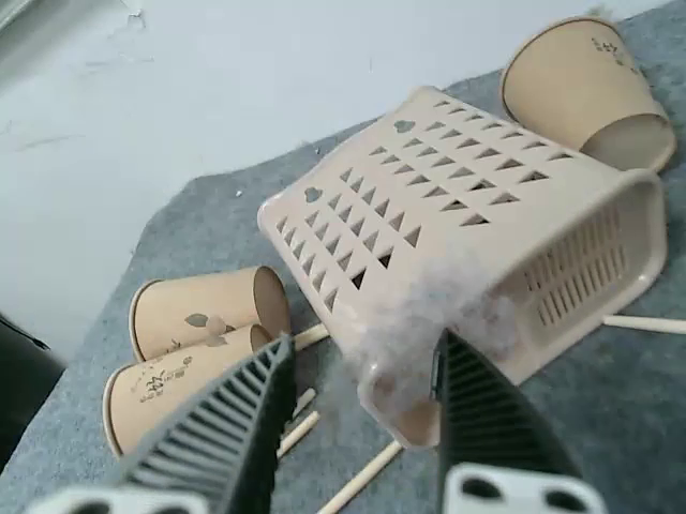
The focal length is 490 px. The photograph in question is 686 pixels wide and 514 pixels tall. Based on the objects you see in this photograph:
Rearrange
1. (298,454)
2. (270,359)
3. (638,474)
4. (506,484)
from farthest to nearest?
(298,454) > (638,474) > (270,359) > (506,484)

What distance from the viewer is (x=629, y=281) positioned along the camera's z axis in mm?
213

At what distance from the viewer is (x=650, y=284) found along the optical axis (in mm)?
213

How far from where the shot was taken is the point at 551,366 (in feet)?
0.690

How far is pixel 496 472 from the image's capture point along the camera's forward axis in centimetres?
7.5

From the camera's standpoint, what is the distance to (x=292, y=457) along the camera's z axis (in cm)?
23.9

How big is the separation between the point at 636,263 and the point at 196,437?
0.656ft

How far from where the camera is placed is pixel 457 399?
0.095 metres

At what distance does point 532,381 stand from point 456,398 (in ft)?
0.435

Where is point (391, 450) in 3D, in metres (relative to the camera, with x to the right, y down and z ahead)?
(0.026, 0.087, 0.217)

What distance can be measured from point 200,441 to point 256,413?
0.037 ft

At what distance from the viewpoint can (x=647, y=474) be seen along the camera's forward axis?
6.77 inches

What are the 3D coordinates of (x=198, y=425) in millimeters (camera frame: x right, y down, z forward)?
(-25, 32, 90)

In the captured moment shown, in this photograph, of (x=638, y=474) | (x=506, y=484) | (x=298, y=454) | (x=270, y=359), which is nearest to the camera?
(x=506, y=484)

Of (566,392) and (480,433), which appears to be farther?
(566,392)

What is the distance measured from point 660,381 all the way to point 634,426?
0.021m

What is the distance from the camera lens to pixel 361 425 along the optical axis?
0.233 m

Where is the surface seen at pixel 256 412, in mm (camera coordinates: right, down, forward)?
(-15, 31, 94)

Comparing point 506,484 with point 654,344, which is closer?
point 506,484

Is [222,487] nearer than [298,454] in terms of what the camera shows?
Yes

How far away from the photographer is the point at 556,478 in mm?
75

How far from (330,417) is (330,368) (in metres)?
0.026
